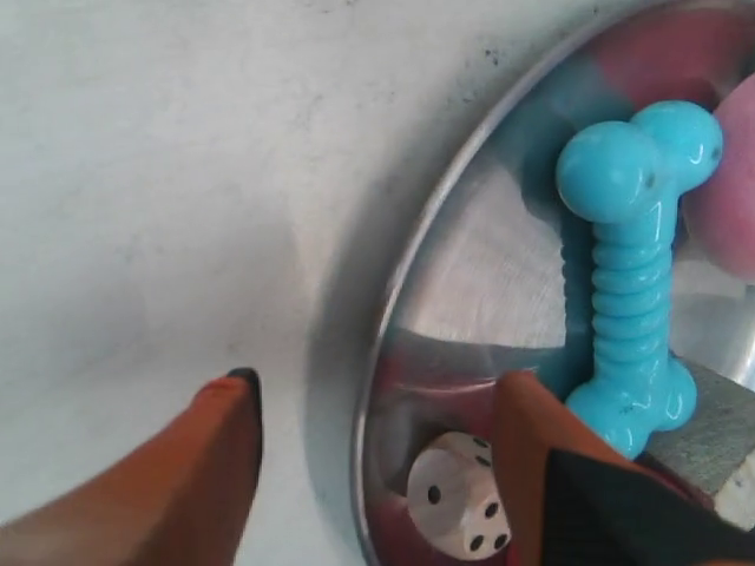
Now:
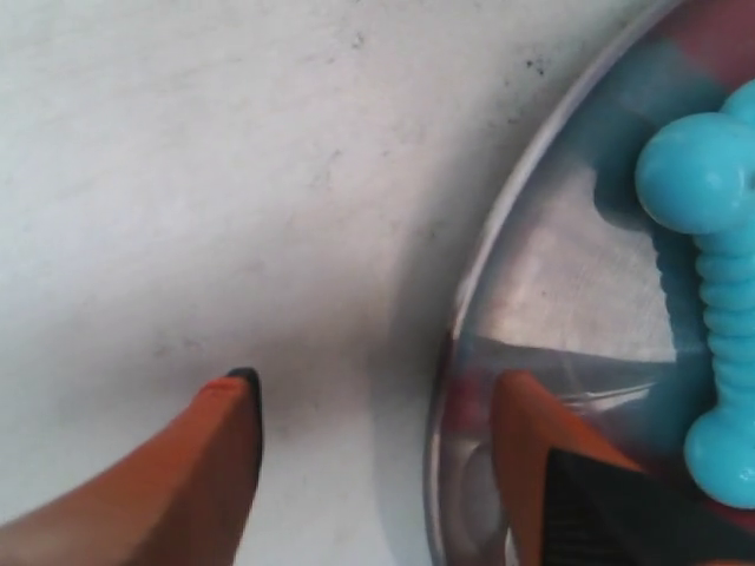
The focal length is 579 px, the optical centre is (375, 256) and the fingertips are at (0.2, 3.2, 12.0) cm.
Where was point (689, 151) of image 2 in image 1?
[603, 150]
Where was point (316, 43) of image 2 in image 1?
out of view
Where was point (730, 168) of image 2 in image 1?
[634, 168]
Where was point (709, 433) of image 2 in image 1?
[586, 399]
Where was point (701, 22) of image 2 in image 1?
[623, 47]
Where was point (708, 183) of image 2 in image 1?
[615, 179]
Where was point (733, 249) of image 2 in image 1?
[625, 240]
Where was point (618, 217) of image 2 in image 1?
[535, 206]
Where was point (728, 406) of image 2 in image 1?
[603, 377]
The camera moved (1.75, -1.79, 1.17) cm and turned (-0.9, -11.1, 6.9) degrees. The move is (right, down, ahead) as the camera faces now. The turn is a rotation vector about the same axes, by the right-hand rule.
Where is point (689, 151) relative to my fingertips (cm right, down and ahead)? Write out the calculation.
Match in image 1: (603, 150)
Lens distortion: small
Without the rotation = (603, 150) rotated by (0.9, 11.1, -6.9) degrees = (729, 93)
Parallax in y = 93 - 151 = -58 px
Pixels from centre = 93 - 256 = -163 px
Depth = (focal length × move down - pixels from centre × move ahead) / parallax = (579 × (-1.79) - (-163) × 1.17) / (-58) = (-1036.41 - (-190.71)) / (-58) = -845.7 / (-58) = 14.6 cm
Right of the camera = (x - centre x) × depth / focal length = (689 - 375) × 14.6 / 579 = 7.9 cm
Down from the camera = (y - centre y) × depth / focal length = (151 - 256) × 14.6 / 579 = -2.6 cm
Offset = (right, down, depth) - fingertips = (7.9, -2.6, 14.6) - (0.2, 3.2, 12.0) = (7.7, -5.8, 2.6) cm
Between the fingers? no
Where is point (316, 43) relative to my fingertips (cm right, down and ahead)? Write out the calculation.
Match in image 1: out of view, so can't triangulate
Depth ≈ 12.3 cm
Right of the camera = (x - centre x) × depth / focal length = (316 - 375) × 12.3 / 579 = -1.3 cm
Down from the camera = (y - centre y) × depth / focal length = (43 - 256) × 12.3 / 579 = -4.5 cm
Offset = (right, down, depth) - fingertips = (-1.3, -4.5, 12.3) - (0.2, 3.2, 12.0) = (-1.5, -7.7, 0.3) cm
Between the fingers? no
